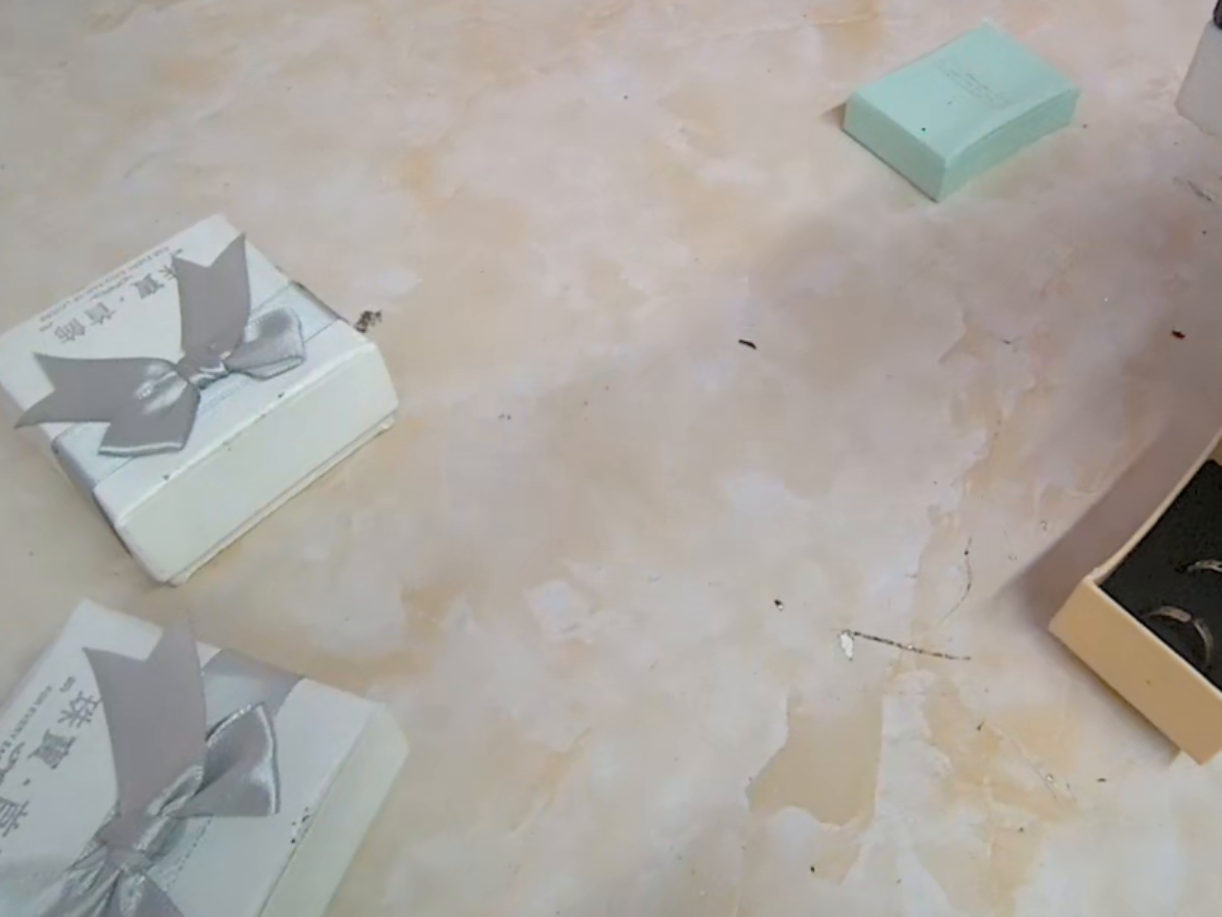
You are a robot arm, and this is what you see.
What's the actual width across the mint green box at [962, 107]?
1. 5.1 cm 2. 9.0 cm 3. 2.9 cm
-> 1
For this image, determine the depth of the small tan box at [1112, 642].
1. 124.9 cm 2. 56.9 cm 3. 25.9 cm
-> 3
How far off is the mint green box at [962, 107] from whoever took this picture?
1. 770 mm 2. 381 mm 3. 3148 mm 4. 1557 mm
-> 2
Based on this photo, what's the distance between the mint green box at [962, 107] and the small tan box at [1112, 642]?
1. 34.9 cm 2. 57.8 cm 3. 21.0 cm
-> 3
